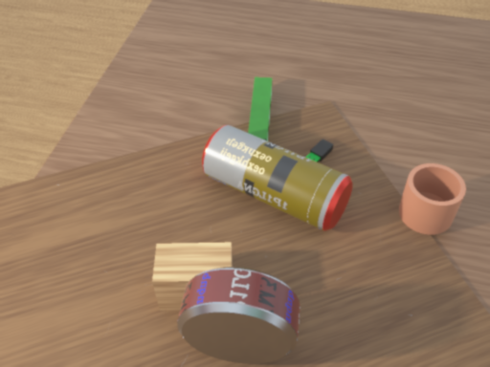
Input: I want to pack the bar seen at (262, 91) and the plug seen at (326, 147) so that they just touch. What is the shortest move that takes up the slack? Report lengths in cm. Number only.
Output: 3.9
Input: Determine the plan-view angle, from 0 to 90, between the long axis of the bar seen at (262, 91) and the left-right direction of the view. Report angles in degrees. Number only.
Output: 85
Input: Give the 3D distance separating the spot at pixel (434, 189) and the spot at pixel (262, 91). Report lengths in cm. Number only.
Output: 20.9
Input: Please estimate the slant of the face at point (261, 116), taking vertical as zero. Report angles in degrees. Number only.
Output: 90
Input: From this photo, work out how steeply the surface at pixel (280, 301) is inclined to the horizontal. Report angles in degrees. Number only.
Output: 43
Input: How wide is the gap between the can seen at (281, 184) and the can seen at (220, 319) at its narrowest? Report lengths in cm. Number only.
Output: 8.9
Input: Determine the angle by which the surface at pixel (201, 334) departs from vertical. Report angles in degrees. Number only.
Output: 0
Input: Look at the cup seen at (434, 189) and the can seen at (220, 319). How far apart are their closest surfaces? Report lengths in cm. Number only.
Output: 14.9
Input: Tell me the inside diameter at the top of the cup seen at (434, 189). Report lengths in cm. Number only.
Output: 4.1
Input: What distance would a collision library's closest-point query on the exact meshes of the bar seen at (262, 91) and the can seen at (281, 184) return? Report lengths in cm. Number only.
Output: 0.8
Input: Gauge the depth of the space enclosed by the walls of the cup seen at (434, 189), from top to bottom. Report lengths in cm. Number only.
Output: 3.5
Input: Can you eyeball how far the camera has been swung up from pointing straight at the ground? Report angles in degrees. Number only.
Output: 42
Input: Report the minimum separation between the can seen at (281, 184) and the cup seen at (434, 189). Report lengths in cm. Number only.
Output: 4.6
